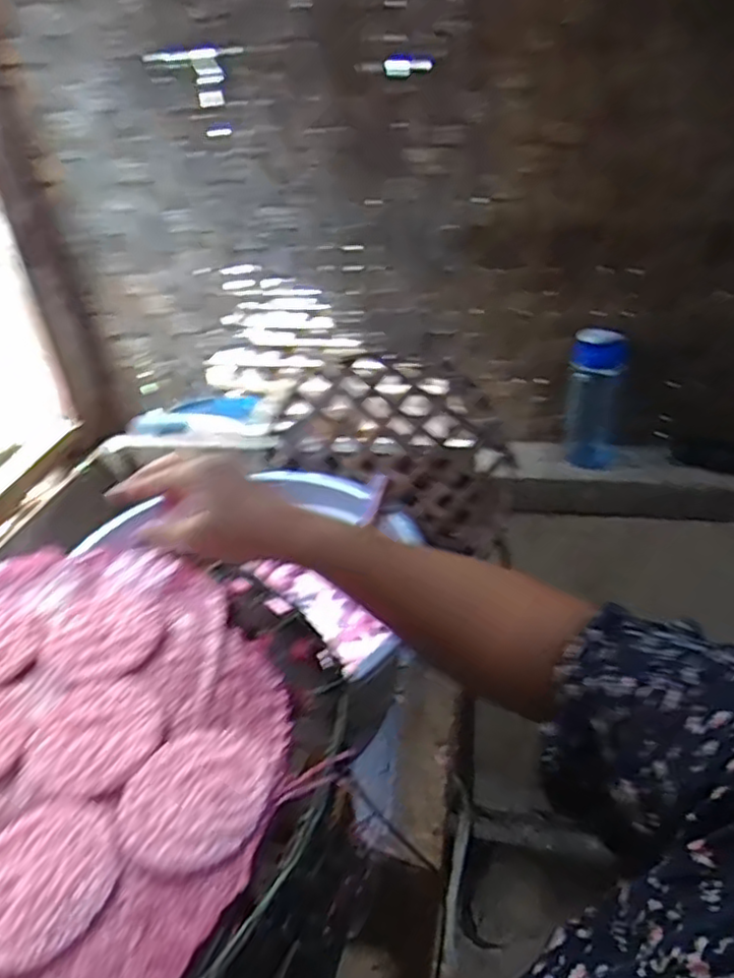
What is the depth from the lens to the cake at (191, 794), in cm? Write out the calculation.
Opposite edges: (119, 802), (269, 802)
True size across the view ≈ 8.0 cm
Size in pixels = 269 − 119 = 150 px
Focal length ≈ 700 px
Depth = focal length × true size ÷ size in pixels = 700 × 8.0 ÷ 150 = 37.3 cm
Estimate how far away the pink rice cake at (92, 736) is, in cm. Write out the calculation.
Opposite edges: (29, 740), (162, 740)
True size across the view ≈ 7.9 cm
Size in pixels = 162 − 29 = 133 px
Depth = focal length × true size ÷ size in pixels = 700 × 7.9 ÷ 133 = 41.6 cm
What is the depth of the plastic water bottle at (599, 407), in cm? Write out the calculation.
Opposite edges: (603, 329), (583, 468)
True size across the view ≈ 20.1 cm
Size in pixels = √((603 − 583)² + (468 − 329)²) = 140 px
Depth = focal length × true size ÷ size in pixels = 700 × 20.1 ÷ 140 = 100.5 cm
